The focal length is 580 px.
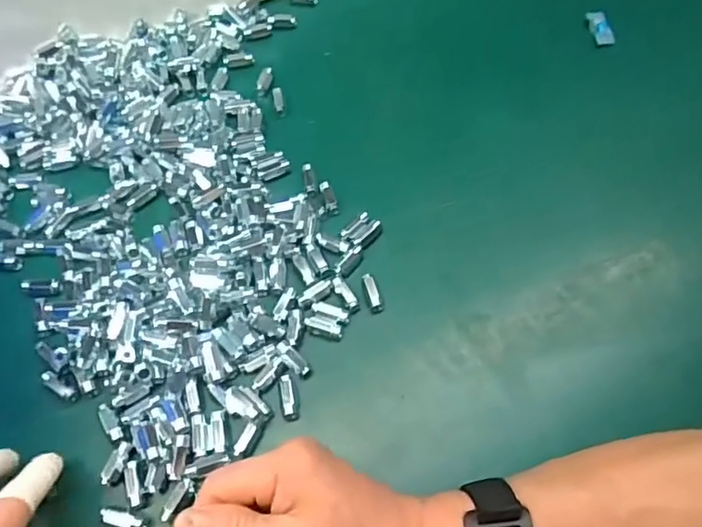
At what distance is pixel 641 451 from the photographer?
302 millimetres

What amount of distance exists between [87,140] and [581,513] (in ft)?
1.552

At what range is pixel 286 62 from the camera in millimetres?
561

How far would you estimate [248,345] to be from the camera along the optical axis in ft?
1.325

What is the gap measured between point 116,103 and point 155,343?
238 millimetres

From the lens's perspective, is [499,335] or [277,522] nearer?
[277,522]

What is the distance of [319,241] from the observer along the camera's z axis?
0.456 metres

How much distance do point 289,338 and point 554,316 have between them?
19.1 cm

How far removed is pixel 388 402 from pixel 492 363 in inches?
3.02

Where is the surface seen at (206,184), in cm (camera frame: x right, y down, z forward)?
(-11.6, -6.4, 48.4)

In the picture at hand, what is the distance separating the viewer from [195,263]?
0.428 meters

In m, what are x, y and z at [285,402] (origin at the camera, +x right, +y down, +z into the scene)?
(-0.043, 0.093, 0.389)

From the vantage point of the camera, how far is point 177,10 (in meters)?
0.582

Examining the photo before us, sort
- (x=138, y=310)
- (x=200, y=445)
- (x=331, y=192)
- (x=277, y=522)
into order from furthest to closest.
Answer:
(x=331, y=192) > (x=138, y=310) > (x=200, y=445) > (x=277, y=522)

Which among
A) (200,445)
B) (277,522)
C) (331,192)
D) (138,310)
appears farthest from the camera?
(331,192)

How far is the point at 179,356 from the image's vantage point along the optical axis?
403mm

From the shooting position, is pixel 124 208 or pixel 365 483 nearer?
pixel 365 483

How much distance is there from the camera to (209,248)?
452 mm

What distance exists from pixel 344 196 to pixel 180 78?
19.9cm

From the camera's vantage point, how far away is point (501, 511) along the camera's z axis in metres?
0.293

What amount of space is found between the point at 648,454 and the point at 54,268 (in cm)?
42.7

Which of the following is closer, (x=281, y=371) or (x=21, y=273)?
(x=281, y=371)

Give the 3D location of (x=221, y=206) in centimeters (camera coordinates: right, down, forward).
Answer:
(-10.3, -4.5, 47.5)
